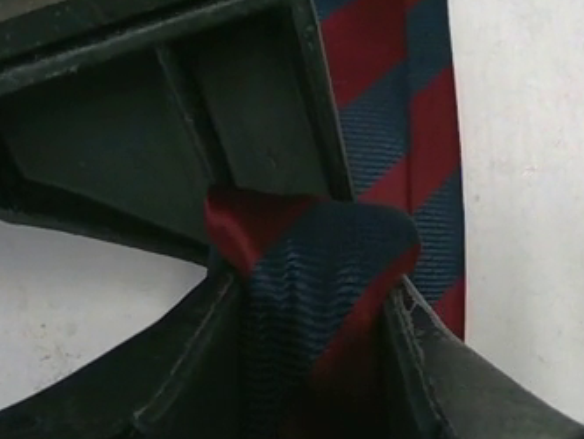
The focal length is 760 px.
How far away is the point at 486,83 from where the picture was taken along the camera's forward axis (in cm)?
20.1

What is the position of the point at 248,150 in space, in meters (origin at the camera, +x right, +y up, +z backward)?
(-0.008, 0.013, -0.138)

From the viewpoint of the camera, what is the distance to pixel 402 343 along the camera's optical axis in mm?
101

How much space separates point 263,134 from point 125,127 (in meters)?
0.024

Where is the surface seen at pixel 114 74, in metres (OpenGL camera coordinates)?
(-0.029, 0.024, -0.125)

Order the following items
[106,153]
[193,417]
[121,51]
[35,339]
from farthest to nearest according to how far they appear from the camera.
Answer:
1. [35,339]
2. [106,153]
3. [121,51]
4. [193,417]

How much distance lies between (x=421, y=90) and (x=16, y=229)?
4.18 inches

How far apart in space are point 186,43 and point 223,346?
0.049 meters

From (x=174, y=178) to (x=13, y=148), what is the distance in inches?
1.08

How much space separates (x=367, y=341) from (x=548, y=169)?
0.094 meters

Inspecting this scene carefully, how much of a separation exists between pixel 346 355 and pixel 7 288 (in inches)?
3.83

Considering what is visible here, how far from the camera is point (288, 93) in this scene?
132 mm

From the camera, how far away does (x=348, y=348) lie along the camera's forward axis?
0.396 feet

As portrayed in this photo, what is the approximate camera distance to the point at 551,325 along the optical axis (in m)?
0.176

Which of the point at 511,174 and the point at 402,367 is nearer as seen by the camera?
the point at 402,367

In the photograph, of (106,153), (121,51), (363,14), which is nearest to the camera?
(121,51)

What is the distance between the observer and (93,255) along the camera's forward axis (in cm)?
18.5

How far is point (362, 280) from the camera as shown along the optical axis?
0.400 ft

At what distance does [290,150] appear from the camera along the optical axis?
0.139 m

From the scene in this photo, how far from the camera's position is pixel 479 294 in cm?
18.0

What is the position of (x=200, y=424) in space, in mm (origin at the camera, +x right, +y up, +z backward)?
(-11, -24, -92)

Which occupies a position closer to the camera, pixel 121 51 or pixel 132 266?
pixel 121 51

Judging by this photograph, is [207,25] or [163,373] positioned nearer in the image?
[163,373]
